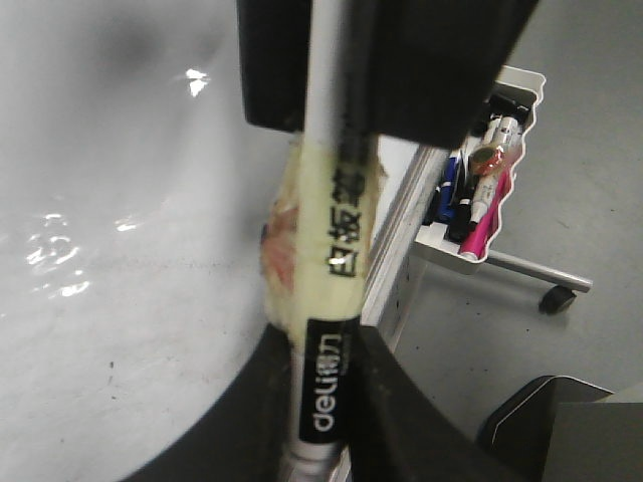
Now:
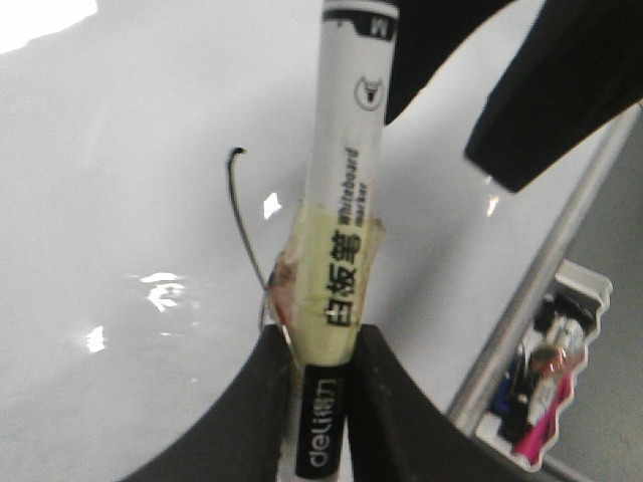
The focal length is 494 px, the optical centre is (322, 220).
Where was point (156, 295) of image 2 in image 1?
out of view
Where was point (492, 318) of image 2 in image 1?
hidden
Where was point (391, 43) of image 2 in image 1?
moved
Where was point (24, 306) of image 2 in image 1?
out of view
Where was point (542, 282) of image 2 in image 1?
hidden
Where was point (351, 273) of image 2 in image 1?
moved
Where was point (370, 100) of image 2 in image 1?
moved
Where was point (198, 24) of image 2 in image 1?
out of view
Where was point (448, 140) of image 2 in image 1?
out of view
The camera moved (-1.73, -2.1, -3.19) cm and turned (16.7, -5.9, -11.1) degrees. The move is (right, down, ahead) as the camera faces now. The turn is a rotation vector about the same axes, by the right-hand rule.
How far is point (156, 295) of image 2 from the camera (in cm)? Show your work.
In image 1: out of view, so can't triangulate
Depth by eye ≈ 19.0 cm
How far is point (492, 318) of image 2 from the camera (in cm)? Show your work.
In image 1: hidden, so can't triangulate
Depth by eye ≈ 28.4 cm
